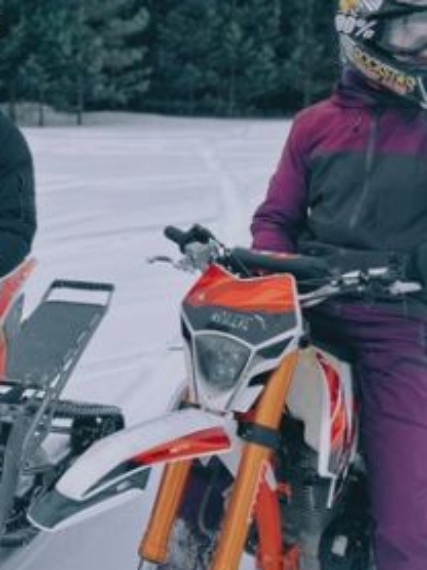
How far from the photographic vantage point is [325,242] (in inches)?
128

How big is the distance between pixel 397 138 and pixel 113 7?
23.8 metres

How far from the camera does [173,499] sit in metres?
2.64

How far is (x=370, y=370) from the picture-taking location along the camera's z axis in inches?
119

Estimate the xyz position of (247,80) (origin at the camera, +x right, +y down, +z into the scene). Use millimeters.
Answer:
(1082, -6469, 29427)

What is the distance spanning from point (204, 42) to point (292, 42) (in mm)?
3542

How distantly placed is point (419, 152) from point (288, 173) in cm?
47

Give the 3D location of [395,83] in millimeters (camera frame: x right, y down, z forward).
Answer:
(587, -658, 3066)

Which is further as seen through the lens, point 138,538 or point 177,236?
point 138,538

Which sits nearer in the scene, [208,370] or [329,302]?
[208,370]

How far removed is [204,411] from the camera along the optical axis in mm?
2578

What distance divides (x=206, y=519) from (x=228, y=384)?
610 mm

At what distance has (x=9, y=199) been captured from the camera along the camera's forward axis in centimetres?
351

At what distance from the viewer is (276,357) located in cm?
253

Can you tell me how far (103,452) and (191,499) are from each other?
62 centimetres

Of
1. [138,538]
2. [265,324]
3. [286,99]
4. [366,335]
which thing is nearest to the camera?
[265,324]

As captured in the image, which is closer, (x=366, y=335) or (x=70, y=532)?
(x=366, y=335)

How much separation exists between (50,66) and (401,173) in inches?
894

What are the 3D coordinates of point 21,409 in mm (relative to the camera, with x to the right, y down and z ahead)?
(-798, 514, 3893)

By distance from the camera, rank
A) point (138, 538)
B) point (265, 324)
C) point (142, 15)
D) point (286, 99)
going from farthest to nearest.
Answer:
point (286, 99), point (142, 15), point (138, 538), point (265, 324)

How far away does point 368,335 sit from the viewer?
305 cm

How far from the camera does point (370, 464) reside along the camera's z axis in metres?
2.98

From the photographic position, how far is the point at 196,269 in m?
2.83
